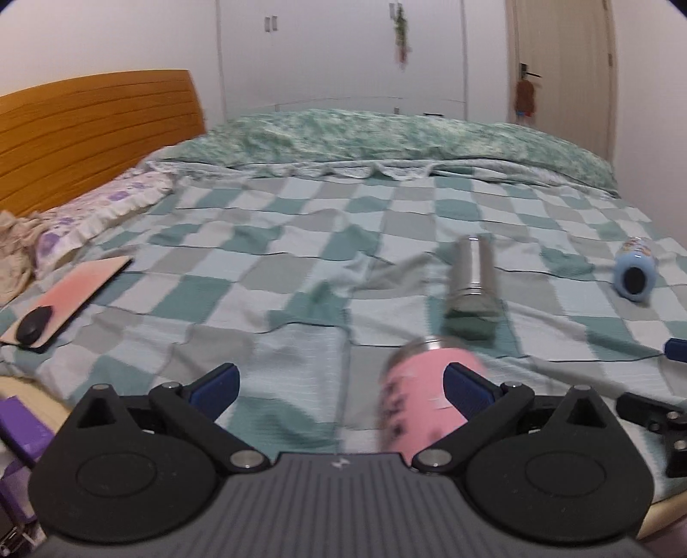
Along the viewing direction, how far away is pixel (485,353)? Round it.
Close to 31 cm.

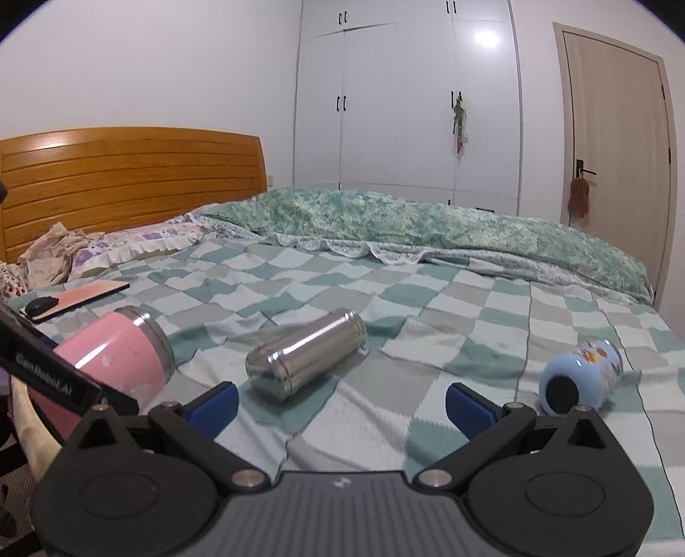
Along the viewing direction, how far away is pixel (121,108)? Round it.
Close to 105 cm.

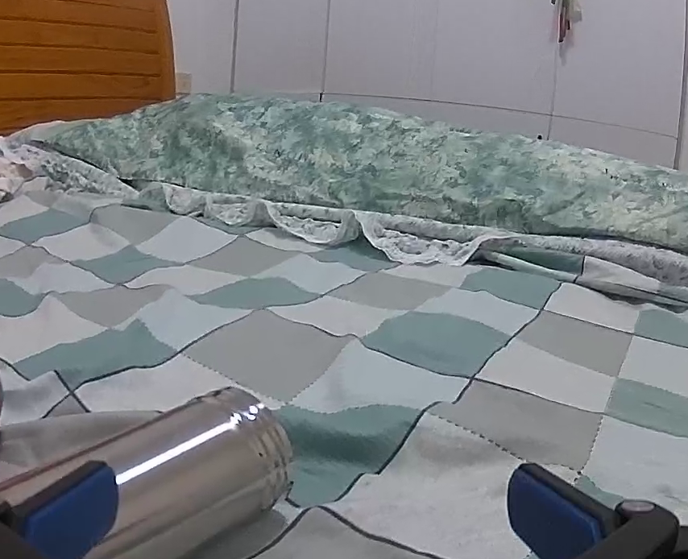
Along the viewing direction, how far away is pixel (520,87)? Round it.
Close to 187 cm.

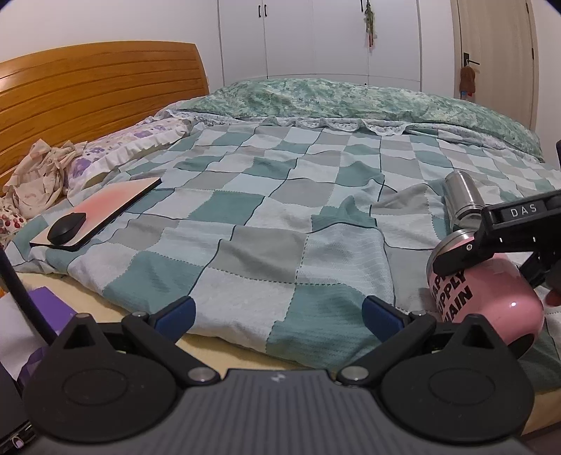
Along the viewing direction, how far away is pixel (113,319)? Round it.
Close to 24 cm.

